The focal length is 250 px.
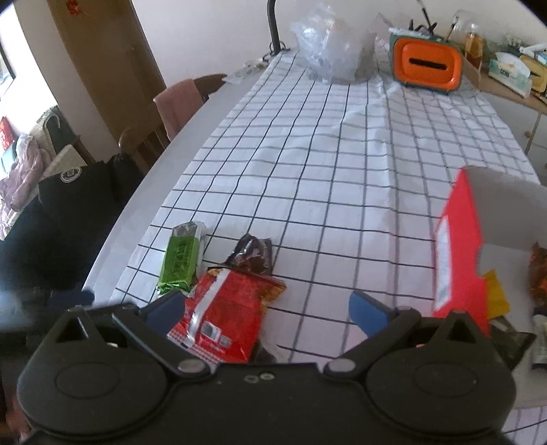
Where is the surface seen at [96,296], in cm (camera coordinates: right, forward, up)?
(-26.4, 31.6, -9.7)

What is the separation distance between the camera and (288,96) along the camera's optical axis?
55.3 cm

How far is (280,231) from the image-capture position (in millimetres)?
321

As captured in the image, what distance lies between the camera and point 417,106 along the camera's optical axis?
44.1 cm

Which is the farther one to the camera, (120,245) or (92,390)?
(120,245)

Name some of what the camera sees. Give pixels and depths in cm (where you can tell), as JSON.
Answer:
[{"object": "red packet", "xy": [225, 316], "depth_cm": 23.1}, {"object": "dark brown wrapper", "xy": [253, 254], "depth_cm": 26.9}, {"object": "crumpled clear plastic bag", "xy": [330, 41]}, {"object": "lamp stem", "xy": [273, 24], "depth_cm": 63.5}, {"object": "green bar", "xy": [179, 260], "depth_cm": 28.8}]

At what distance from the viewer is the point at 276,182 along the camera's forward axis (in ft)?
1.224

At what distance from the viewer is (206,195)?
1.277 feet

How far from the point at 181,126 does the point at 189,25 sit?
532 millimetres

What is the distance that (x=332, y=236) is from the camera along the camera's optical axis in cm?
30.2

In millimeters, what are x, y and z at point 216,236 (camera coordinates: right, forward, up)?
(-70, 337, -4)

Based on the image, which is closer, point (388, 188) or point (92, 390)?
point (92, 390)

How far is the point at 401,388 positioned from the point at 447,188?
0.367 metres

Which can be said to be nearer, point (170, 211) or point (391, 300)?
point (391, 300)

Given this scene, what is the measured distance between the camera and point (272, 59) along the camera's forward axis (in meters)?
0.703

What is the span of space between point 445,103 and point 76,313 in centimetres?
70.0

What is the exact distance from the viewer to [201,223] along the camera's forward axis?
1.101 ft

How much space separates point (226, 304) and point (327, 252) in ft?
0.425
